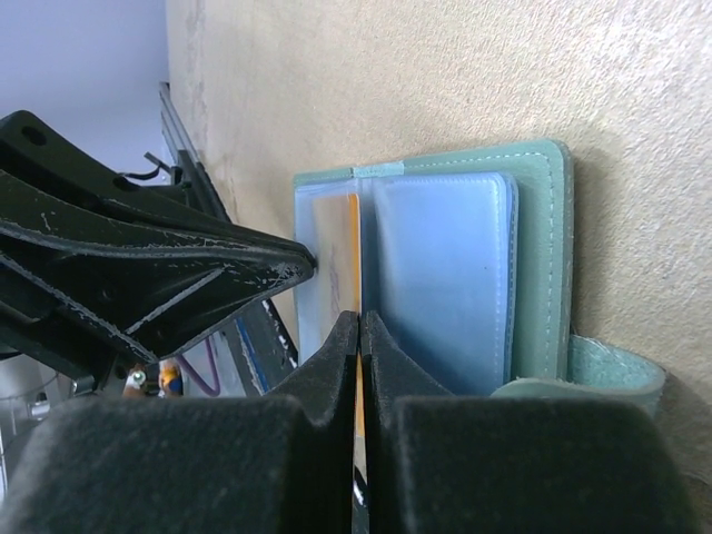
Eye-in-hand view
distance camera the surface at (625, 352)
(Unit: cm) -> 8.6
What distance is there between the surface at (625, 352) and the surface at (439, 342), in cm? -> 4.7
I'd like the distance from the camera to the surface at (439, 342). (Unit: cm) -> 12.2
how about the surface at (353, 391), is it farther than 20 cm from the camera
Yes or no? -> No.
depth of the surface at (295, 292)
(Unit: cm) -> 22.1
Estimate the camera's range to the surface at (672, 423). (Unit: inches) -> 3.2
